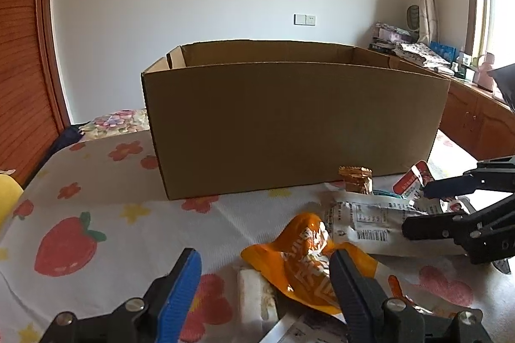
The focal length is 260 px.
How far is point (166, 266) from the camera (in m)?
0.170
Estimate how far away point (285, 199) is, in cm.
23.2
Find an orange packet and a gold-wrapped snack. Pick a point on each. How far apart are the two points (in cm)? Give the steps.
Orange packet: pixel (311, 265), depth ≈ 14.8 cm
Gold-wrapped snack: pixel (356, 179), depth ≈ 23.1 cm
Offset in the image plane ≈ 7.8 cm
Depth offset = 23.1 − 14.8 = 8.3 cm
Straight-line distance = √(offset in the image plane² + depth offset²) = √(7.8² + 8.3²) = 11.4 cm
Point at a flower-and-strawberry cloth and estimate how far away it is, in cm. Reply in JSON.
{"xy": [100, 223], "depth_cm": 20.0}
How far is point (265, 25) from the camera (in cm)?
157.2
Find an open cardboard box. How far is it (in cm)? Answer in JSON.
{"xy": [294, 118], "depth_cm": 20.1}
